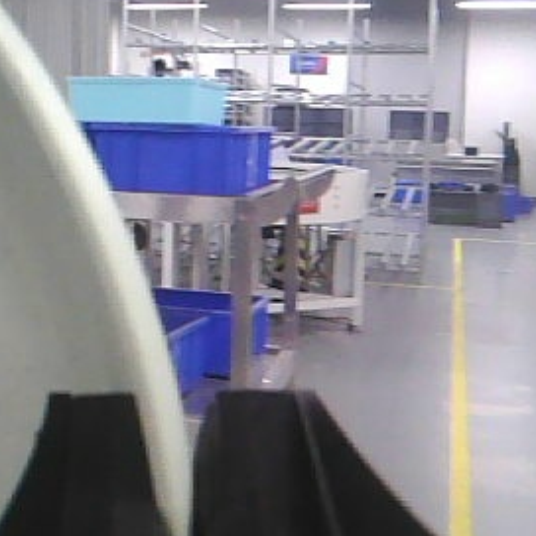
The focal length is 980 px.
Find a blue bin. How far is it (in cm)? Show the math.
Pixel: (158, 158)
Endpoints: (175, 191), (177, 124)
Apparent span = √((177 − 175)² + (191 − 124)²) = 67 px
Physical span ≈ 13.8 cm
Depth = focal length × physical span ÷ apparent span = 980 × 13.8 ÷ 67 = 201.9 cm
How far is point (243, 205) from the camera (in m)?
1.918
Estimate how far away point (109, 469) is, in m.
0.095
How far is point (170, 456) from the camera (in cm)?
9.7
